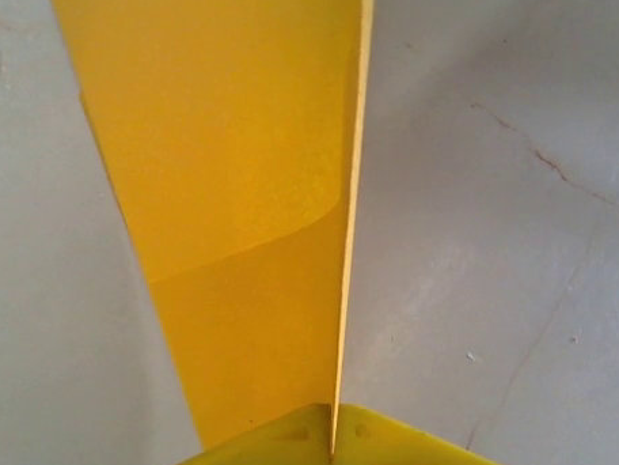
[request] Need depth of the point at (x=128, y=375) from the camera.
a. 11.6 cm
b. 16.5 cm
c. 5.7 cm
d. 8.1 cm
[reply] a.
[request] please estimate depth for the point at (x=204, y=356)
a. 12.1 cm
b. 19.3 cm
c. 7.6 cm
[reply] a.
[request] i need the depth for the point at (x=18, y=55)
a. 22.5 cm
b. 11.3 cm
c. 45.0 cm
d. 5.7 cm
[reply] b.
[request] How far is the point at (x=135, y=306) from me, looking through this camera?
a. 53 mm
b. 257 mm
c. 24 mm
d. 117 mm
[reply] d.
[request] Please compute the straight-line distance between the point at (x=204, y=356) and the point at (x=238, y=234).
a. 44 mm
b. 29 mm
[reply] b.
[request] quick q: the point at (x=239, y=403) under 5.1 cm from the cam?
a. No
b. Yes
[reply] a.
